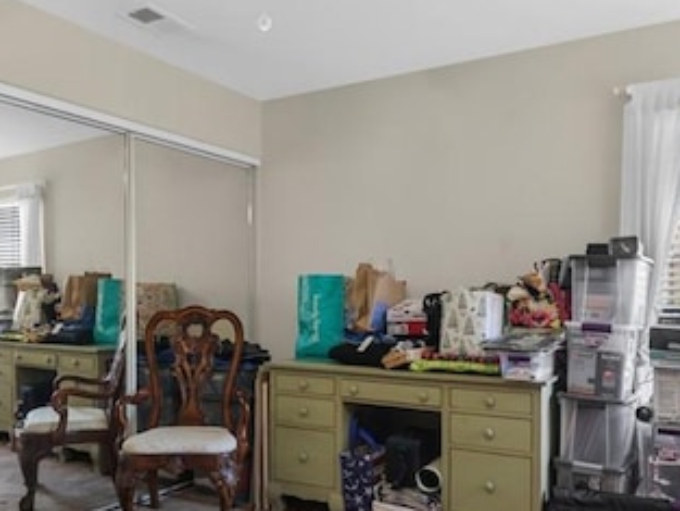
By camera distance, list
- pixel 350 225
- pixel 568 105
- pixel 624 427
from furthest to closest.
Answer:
1. pixel 350 225
2. pixel 568 105
3. pixel 624 427

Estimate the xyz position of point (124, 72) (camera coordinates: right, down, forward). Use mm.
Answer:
(-1217, -1016, 3498)

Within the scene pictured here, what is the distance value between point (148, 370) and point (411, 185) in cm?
191

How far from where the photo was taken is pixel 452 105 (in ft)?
12.2

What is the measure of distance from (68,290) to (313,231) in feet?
5.38

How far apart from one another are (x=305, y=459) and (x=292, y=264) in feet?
4.77

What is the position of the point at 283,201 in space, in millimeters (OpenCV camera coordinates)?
(-403, -368, 4336)

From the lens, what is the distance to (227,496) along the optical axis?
2.94m

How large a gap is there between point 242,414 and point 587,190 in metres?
2.19

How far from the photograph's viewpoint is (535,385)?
107 inches

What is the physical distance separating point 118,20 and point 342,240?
5.95 feet

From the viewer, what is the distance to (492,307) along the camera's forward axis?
3.15 metres

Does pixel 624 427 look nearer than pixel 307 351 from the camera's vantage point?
Yes

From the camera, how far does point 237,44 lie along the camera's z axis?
11.5 feet

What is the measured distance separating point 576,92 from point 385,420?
2.10 meters

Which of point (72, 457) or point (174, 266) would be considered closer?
point (72, 457)

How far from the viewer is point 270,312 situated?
4355mm

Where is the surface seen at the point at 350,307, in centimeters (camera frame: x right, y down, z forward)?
(6, 33, 370)

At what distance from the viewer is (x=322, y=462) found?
127 inches

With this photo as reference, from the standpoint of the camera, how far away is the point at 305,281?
370 centimetres

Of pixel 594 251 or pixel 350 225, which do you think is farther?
pixel 350 225

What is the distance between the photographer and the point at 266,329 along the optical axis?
4.36 meters

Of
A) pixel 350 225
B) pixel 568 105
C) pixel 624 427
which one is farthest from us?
pixel 350 225
